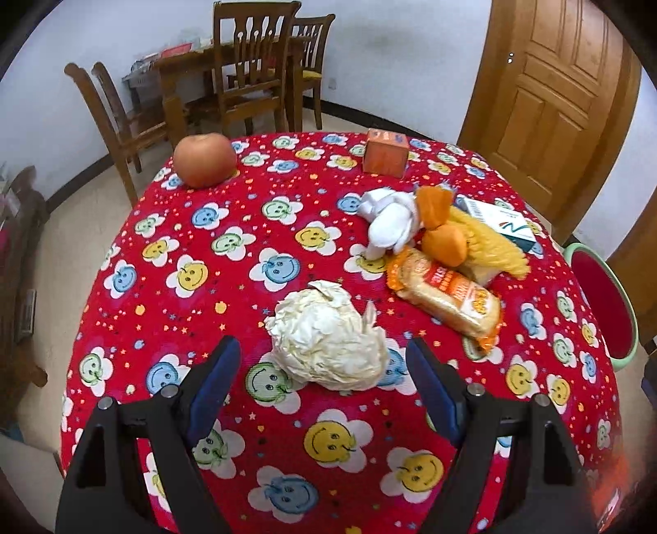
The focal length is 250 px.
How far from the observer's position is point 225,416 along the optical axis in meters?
0.122

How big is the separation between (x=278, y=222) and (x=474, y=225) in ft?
0.536

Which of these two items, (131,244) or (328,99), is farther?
(328,99)

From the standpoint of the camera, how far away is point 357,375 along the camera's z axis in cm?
11.5

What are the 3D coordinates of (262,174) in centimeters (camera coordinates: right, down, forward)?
(-7.5, -11.4, 27.6)

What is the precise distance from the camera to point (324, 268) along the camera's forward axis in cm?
19.3

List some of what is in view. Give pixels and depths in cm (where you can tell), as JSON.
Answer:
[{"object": "white wad", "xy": [324, 339], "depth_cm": 11.7}, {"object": "small orange carton", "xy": [386, 152], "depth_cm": 25.7}, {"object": "orange snack packet", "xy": [448, 296], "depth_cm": 15.7}, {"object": "red cloth", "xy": [255, 230], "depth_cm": 21.6}, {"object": "round reddish fruit", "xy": [204, 159], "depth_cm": 23.2}, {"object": "yellow foam net", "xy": [489, 242]}]

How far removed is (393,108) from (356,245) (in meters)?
1.797

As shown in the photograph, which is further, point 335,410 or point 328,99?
point 328,99

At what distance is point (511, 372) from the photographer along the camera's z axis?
141 mm

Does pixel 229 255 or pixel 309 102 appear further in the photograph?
pixel 309 102

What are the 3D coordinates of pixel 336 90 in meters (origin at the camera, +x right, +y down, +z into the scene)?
(0.090, -1.498, 1.691)

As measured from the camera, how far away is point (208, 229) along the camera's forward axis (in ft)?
0.705

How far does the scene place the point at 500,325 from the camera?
166 millimetres

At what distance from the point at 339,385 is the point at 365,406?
0.032 metres

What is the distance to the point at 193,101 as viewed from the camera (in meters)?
0.993

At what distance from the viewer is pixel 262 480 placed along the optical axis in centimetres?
10.1

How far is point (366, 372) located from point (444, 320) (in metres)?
0.079
